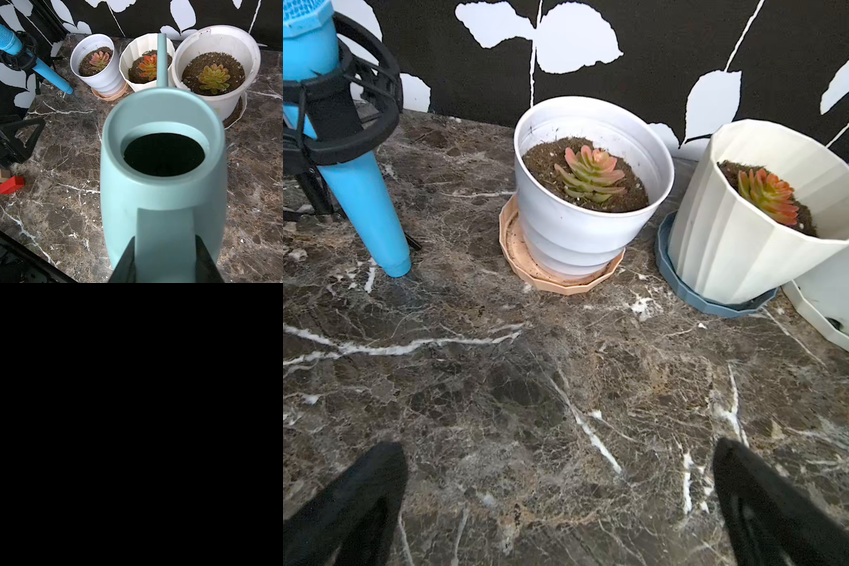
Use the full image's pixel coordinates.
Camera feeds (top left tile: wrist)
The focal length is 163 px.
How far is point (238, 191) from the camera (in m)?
0.378
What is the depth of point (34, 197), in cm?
50.0
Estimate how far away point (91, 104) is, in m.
0.548
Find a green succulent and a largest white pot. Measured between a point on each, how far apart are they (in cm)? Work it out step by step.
Green succulent: pixel (213, 76), depth ≈ 34.4 cm
Largest white pot: pixel (254, 53), depth ≈ 30.7 cm
Gap across the image ≈ 7.1 cm
Depth gap = 34.4 - 30.7 = 3.7 cm
Distance = sqrt(gap across the image^2 + depth gap^2) = sqrt(7.1^2 + 3.7^2) = 8.0 cm
